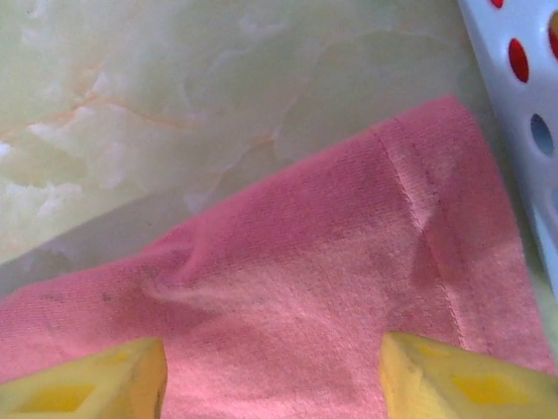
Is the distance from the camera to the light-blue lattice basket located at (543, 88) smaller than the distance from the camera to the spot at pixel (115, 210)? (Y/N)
Y
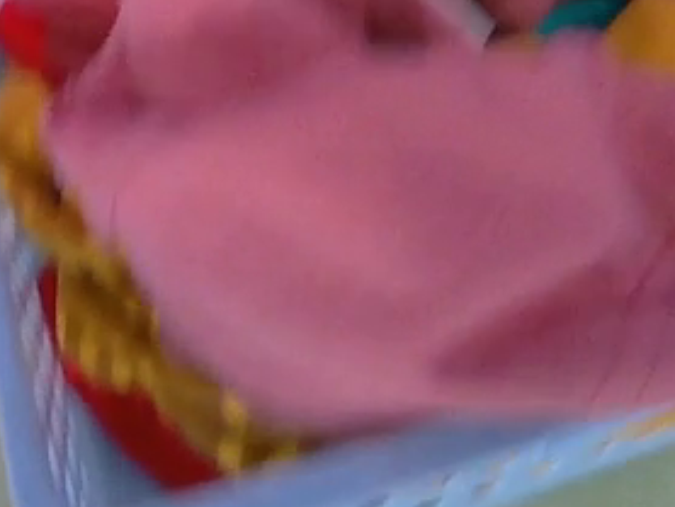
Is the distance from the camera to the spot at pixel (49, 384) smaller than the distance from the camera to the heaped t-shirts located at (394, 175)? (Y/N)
N
